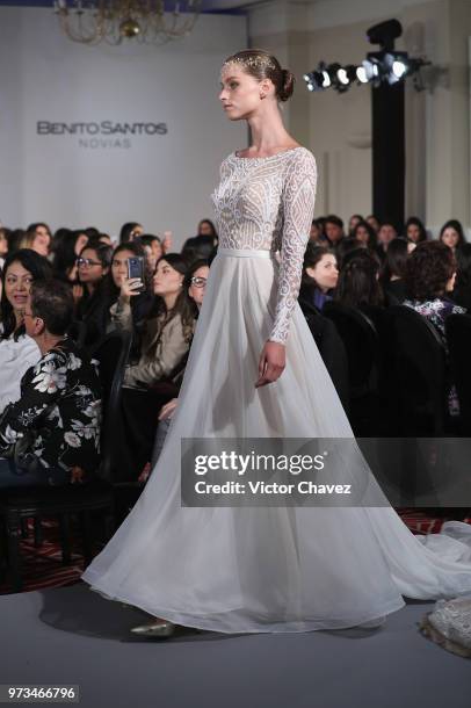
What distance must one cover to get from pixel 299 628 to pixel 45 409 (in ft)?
4.85

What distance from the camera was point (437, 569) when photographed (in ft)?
19.0

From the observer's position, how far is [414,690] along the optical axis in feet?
15.3

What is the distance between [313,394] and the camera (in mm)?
5387

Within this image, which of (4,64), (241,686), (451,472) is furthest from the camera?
(4,64)

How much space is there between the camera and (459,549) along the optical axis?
6227mm

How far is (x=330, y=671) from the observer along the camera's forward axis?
483 centimetres

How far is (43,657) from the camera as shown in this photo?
5.05m

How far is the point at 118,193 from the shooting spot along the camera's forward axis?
2740cm

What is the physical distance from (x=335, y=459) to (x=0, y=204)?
21328 mm

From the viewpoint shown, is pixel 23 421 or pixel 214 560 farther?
pixel 23 421

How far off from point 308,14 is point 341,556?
879 inches

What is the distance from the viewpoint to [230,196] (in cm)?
531

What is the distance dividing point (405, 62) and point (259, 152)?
15.4 meters

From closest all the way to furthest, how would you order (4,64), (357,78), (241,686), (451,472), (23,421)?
1. (241,686)
2. (23,421)
3. (451,472)
4. (357,78)
5. (4,64)

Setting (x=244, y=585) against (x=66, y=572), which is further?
(x=66, y=572)

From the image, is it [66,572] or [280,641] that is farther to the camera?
[66,572]

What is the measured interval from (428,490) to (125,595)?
405 centimetres

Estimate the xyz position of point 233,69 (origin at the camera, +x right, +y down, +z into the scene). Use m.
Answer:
(0.00, -0.73, 5.29)

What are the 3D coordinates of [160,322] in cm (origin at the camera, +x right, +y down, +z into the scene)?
(-32, -14, 893)

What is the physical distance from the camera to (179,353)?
861 centimetres

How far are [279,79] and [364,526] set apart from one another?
46.3 inches

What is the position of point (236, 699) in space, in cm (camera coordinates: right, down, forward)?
(0, 76, 457)
